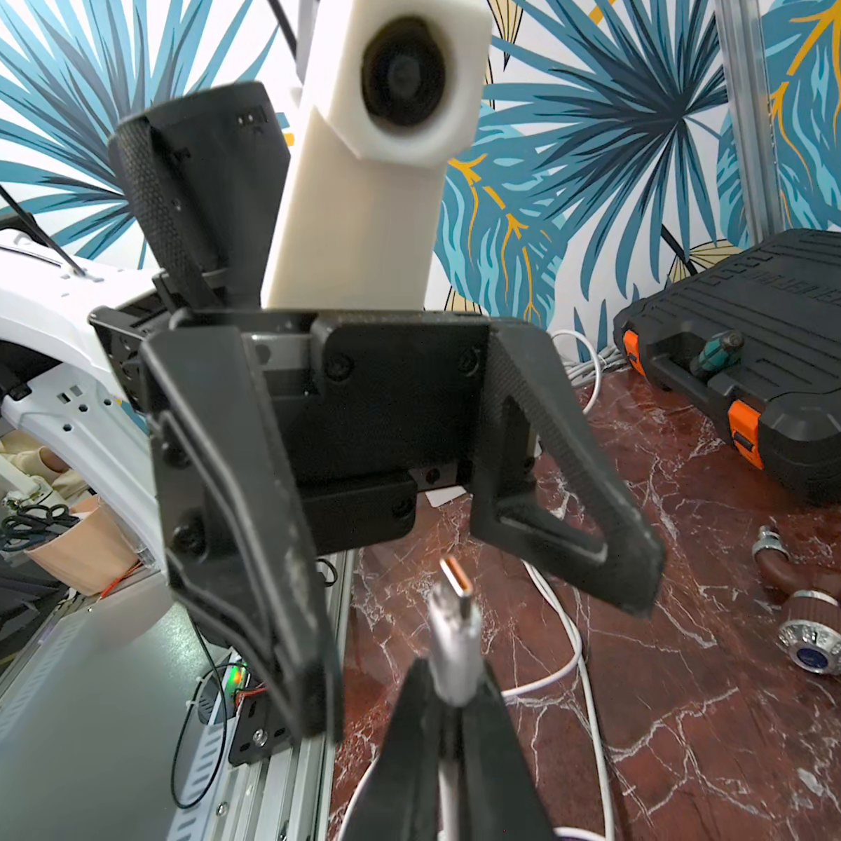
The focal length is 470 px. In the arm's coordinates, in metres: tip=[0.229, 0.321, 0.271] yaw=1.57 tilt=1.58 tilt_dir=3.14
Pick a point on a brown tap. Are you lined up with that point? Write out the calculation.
Brown tap: at (825, 591)
Going straight down, the gripper lands at: (449, 683)
Gap right in the picture ≈ 0.173 m
Gap up in the picture ≈ 0.169 m
Picture right, in the arm's axes = (cos(yaw), sin(yaw)) = (cos(1.57), sin(1.57)) = (0.001, 1.000)
Picture up, in the arm's axes = (-sin(yaw), cos(yaw)) = (-1.000, 0.001)
Move = gap right × picture right + gap up × picture up = 0.173 × (0.001, 1.000) + 0.169 × (-1.000, 0.001) = (-0.169, 0.173) m
New position = tip + move = (0.229, 0.321) + (-0.169, 0.173) = (0.060, 0.494) m
Distance to move = √((-0.169)² + 0.173²) = 0.242 m
Lined up (within 0.02 m)? 0.242 ≥ 0.02, so no
